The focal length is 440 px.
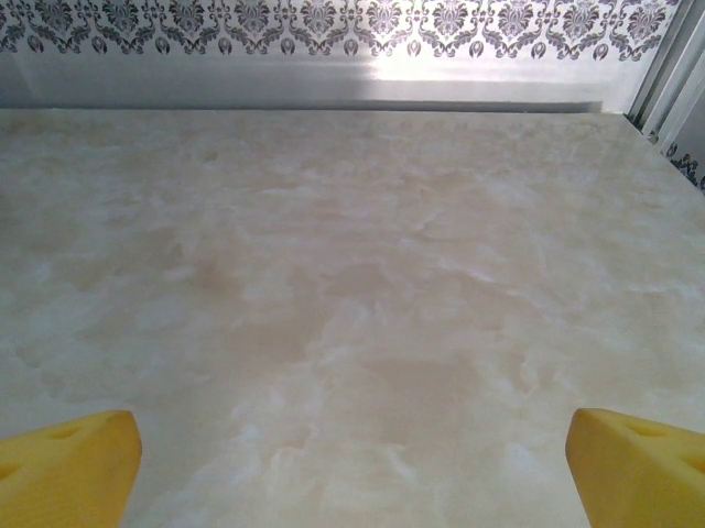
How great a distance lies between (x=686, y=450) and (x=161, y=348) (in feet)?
0.686

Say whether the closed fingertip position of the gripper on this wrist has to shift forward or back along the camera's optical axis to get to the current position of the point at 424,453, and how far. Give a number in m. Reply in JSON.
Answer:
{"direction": "forward", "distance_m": 0.087}

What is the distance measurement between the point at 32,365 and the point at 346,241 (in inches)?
6.98

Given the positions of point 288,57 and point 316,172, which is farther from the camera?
point 288,57

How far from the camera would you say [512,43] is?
40.8cm

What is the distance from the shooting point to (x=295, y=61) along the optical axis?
41.7 centimetres

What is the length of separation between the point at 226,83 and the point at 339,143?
155 millimetres

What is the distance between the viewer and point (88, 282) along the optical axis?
0.247 metres

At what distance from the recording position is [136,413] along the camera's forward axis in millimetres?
191

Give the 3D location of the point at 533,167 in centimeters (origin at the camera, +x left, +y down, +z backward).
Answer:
(-14.3, -8.0, -34.0)

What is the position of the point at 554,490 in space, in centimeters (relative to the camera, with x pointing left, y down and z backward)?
(-8.0, 8.8, -17.0)

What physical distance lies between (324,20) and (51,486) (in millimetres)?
419

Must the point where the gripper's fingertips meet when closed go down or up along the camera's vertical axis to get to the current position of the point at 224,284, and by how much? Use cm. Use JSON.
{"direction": "up", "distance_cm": 2.6}

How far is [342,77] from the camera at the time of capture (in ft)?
1.402

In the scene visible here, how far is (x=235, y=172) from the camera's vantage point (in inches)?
12.99

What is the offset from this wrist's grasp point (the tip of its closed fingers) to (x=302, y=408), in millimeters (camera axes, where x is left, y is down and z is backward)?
(23, 27, -100)

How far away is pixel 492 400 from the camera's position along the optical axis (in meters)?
0.197

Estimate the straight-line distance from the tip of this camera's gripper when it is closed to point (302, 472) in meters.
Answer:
0.096

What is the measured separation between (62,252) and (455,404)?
0.805 ft

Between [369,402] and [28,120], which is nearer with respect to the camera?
[369,402]

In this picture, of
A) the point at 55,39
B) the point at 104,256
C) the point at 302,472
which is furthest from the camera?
the point at 55,39

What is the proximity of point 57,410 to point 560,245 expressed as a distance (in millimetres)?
287

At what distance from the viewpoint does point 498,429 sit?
18.8 centimetres

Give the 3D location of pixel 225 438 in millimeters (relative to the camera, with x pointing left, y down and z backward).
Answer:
(54, 72, -183)

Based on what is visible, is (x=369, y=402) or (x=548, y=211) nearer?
(x=369, y=402)

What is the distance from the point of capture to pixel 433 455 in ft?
0.588

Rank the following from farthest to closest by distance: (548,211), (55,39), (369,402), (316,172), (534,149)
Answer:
(55,39) → (534,149) → (316,172) → (548,211) → (369,402)
